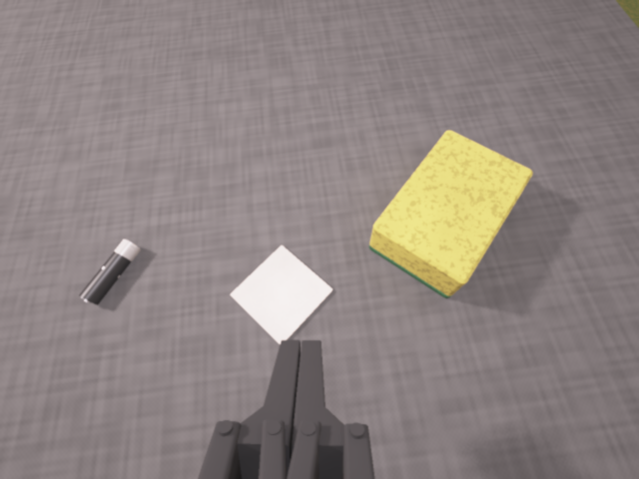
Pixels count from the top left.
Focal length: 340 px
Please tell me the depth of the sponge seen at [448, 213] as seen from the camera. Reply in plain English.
Somewhere near 23 centimeters.
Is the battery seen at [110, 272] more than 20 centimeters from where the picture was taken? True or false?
True
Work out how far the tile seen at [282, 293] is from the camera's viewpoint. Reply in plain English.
25 centimeters from the camera.
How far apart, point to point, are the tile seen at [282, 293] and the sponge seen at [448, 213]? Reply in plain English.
Straight line: 13 centimeters.
